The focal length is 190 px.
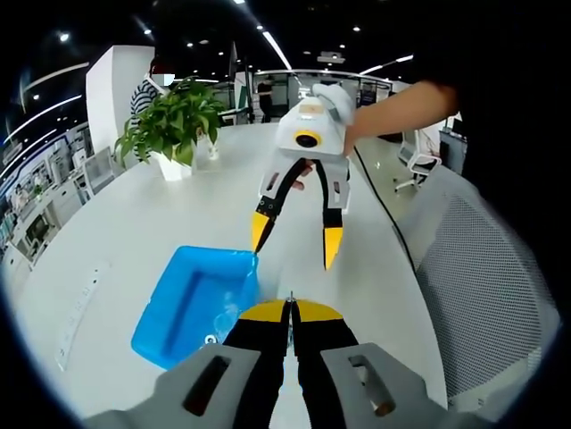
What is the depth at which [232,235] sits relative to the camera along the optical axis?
1.108ft

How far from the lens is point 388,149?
3640mm

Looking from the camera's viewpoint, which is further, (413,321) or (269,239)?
(269,239)

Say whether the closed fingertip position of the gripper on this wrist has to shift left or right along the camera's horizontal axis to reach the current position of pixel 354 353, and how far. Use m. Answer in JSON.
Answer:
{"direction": "right", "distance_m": 0.020}

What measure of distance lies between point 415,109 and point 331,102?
0.620 ft

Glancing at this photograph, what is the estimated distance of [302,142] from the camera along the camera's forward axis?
18.2 cm

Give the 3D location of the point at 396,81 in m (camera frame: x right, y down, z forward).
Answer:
(3.431, -4.215, 4.118)

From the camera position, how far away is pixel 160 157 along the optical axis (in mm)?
514

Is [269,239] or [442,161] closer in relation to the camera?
[269,239]

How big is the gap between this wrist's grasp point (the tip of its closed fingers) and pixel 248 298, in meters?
0.098

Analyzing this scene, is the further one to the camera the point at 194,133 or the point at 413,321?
the point at 194,133

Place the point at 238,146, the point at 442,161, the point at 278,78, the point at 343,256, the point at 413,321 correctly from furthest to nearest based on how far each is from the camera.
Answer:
the point at 278,78, the point at 442,161, the point at 238,146, the point at 343,256, the point at 413,321

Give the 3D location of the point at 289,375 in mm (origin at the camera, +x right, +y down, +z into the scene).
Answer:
(1, 171, 145)

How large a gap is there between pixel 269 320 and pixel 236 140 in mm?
1080

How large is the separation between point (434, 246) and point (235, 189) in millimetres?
472

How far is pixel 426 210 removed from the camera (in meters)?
0.274

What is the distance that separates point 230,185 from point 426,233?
1.598 ft

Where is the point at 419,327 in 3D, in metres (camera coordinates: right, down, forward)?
(0.175, 0.150, 0.170)

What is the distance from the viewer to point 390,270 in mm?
258

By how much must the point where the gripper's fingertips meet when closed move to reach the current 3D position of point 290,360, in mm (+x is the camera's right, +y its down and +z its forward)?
(-1, 101, 45)

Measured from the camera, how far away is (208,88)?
0.469 metres

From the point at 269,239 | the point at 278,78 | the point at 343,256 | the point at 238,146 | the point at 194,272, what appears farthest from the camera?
the point at 278,78

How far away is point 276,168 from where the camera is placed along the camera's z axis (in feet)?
0.751

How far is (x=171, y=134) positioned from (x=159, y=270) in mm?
393

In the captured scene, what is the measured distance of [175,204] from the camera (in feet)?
1.438

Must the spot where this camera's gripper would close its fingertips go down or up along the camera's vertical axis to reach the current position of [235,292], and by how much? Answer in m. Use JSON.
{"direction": "down", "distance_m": 0.048}

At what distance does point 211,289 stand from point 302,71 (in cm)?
633.0
